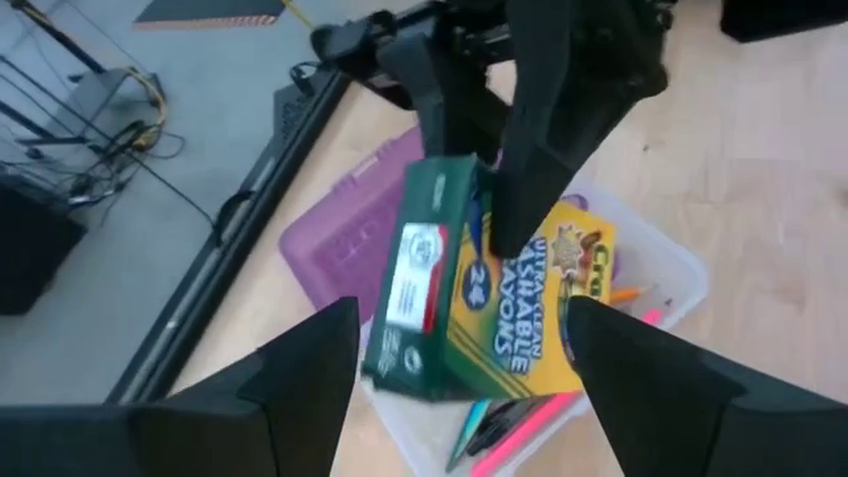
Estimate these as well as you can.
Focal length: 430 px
the yellow-green crayon box at [505, 350] left-right relation to gripper: right
the yellow-green crayon box at [505, 350] distance along gripper axis (m): 0.02
fingertip plane to the green-yellow crayon box at [467, 342] (m): 0.01
